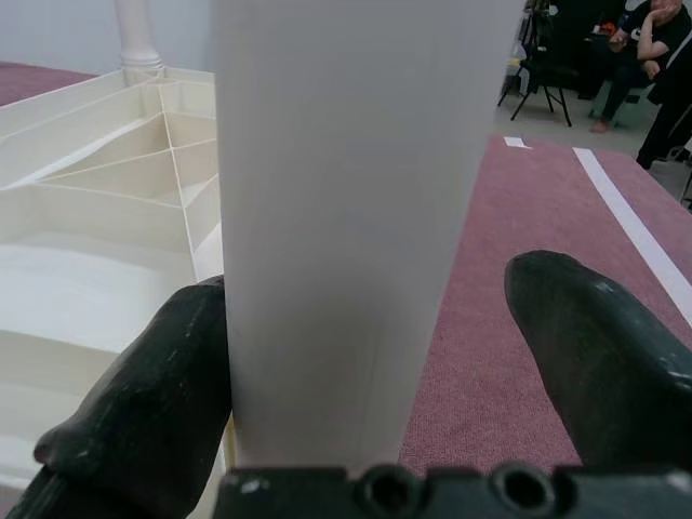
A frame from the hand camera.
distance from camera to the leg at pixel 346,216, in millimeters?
56 mm.

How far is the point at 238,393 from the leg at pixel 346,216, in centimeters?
4.0 cm.

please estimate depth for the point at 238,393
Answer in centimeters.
7.7 cm.

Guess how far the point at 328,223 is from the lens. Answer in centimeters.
5.7 cm.

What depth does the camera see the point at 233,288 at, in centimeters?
6.7 cm.

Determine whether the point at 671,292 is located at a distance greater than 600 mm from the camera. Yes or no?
No.

